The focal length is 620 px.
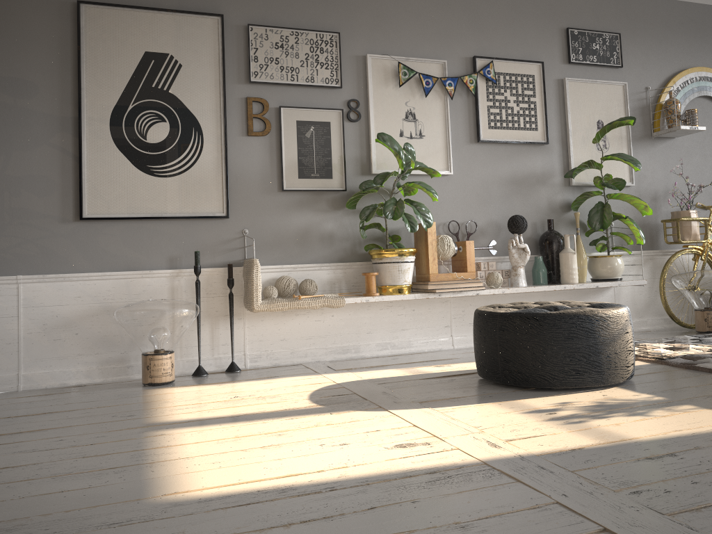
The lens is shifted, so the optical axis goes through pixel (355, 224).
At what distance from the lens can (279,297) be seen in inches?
147

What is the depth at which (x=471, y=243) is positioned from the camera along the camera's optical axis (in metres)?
3.90

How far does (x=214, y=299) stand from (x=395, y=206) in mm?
1193

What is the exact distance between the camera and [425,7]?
422 cm

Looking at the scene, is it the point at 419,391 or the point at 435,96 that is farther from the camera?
the point at 435,96

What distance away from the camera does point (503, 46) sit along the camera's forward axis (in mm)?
4413

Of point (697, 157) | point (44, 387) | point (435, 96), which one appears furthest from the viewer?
point (697, 157)

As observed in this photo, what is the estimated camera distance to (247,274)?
3.50 metres

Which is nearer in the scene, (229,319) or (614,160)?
(229,319)

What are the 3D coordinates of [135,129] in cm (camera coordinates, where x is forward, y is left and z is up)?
(350, 126, 54)

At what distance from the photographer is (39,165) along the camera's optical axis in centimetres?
334

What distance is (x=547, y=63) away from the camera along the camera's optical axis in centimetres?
453

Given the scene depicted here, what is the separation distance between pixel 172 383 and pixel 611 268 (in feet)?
9.67

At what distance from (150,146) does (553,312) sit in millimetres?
2359

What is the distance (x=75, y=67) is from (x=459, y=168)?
8.06ft

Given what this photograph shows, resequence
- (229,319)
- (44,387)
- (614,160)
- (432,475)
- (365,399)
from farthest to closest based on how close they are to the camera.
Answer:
(614,160) → (229,319) → (44,387) → (365,399) → (432,475)

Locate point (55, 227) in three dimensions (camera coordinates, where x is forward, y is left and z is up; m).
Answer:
(3.35, 1.64, -0.01)

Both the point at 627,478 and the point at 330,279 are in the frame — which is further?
the point at 330,279

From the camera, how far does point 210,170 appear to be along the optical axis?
11.9ft

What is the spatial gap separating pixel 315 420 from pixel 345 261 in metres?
1.66

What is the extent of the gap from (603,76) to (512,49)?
821 mm

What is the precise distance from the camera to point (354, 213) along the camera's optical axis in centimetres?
394

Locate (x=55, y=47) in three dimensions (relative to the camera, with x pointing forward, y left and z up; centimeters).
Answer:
(342, 167, 98)
